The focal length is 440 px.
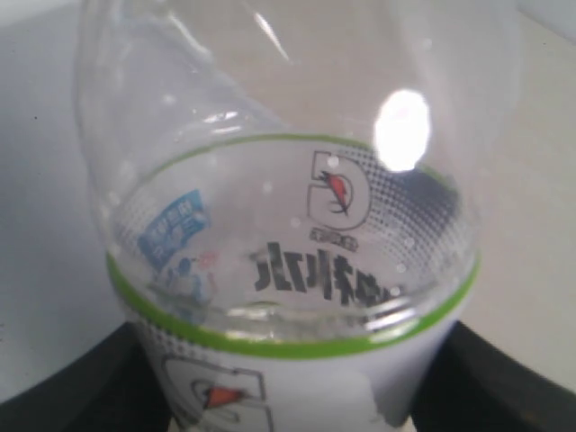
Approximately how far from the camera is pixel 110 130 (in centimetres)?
27.1

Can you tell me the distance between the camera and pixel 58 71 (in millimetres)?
283

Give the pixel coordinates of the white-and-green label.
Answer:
(297, 271)

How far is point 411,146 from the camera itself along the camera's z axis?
1.065 ft

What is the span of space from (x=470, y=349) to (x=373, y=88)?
0.953 ft

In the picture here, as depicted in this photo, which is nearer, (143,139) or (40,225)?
(40,225)

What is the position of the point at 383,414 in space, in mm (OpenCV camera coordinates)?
(18, 40, 84)

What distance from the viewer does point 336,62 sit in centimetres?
35.3

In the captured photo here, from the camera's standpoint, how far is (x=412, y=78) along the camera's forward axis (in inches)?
14.30

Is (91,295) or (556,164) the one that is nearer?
(91,295)

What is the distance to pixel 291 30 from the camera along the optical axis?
1.171 feet

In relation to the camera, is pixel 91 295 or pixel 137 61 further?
pixel 137 61

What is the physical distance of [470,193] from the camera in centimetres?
30.6

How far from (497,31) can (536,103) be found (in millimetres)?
88

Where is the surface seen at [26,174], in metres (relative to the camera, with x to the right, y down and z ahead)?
(-0.141, -0.013, 0.243)

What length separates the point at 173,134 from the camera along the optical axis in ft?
0.92

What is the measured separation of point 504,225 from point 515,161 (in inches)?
2.46

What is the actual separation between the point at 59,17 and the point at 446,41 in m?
0.31
